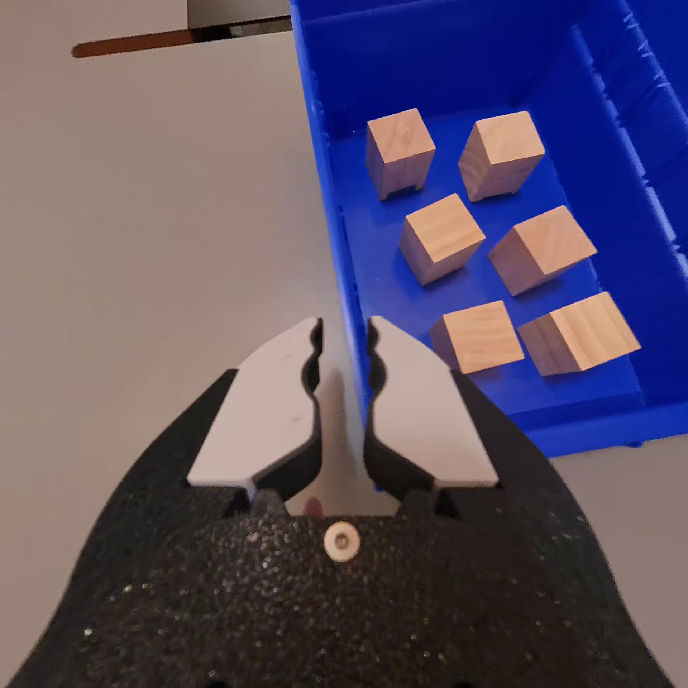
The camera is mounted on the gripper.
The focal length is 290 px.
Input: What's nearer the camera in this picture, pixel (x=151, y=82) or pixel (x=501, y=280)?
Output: Pixel (x=151, y=82) and pixel (x=501, y=280) differ in depth, and the closer of them is pixel (x=501, y=280).
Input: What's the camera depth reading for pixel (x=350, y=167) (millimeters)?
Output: The depth of pixel (x=350, y=167) is 250 mm.
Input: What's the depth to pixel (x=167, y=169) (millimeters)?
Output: The camera is separated from pixel (x=167, y=169) by 257 mm.
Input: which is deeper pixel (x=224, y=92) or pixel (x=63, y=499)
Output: Out of pixel (x=224, y=92) and pixel (x=63, y=499), the one further from the camera is pixel (x=224, y=92).
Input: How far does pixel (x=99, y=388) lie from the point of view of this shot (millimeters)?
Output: In this image, the depth of pixel (x=99, y=388) is roughly 218 mm.
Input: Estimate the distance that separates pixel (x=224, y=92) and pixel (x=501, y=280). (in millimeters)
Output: The estimated distance from pixel (x=501, y=280) to pixel (x=224, y=92) is 306 mm.
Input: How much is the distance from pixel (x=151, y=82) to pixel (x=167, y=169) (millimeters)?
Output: The actual distance between pixel (x=151, y=82) and pixel (x=167, y=169) is close to 103 mm.
